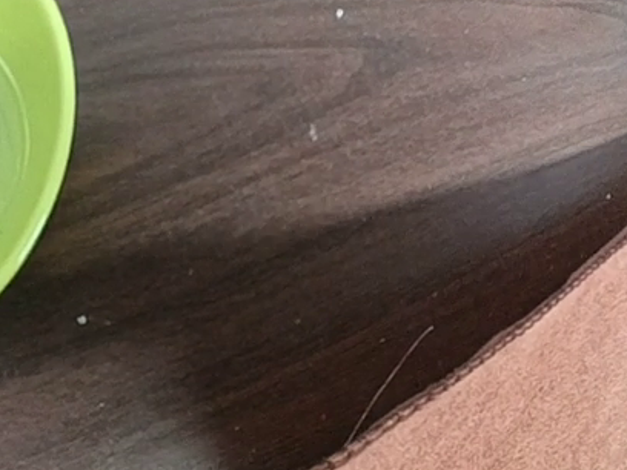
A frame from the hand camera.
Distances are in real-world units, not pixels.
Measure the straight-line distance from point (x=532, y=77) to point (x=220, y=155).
0.152 meters

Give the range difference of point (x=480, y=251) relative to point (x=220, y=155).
0.034 meters

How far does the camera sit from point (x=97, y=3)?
0.155 meters

